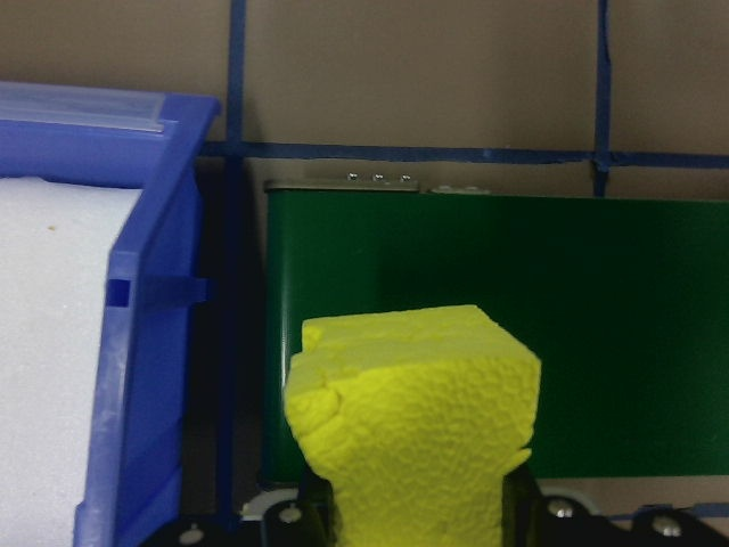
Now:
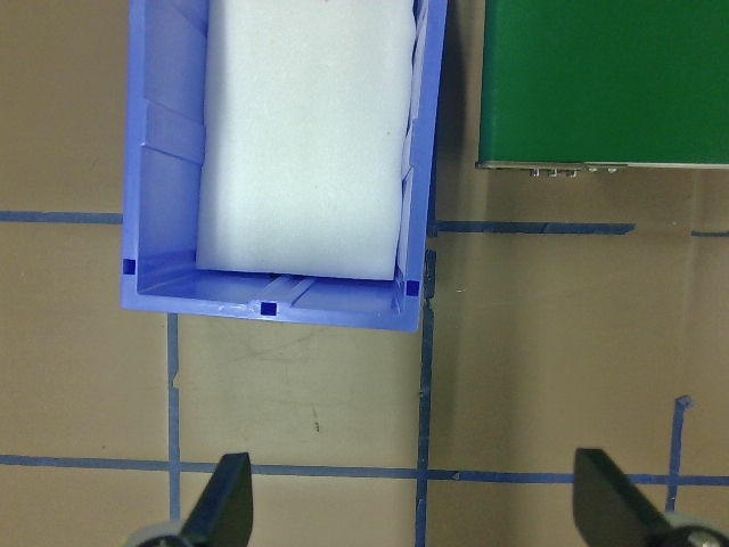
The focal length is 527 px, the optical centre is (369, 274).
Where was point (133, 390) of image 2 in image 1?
out of view
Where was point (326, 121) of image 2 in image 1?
out of view
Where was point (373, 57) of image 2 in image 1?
[52, 282]
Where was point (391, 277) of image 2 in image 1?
out of view
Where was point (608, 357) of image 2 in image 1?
out of view
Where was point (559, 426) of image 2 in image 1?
out of view
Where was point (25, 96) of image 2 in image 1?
out of view
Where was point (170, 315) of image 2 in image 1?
out of view
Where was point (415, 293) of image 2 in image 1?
out of view
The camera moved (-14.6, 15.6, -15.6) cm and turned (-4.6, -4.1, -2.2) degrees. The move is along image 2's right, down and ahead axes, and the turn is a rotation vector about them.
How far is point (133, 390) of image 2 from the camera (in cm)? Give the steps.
Match in image 1: out of view, so can't triangulate
Depth by eye ≈ 51.3 cm
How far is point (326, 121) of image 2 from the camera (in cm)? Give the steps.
Match in image 1: out of view, so can't triangulate
Depth by eye ≈ 44.5 cm
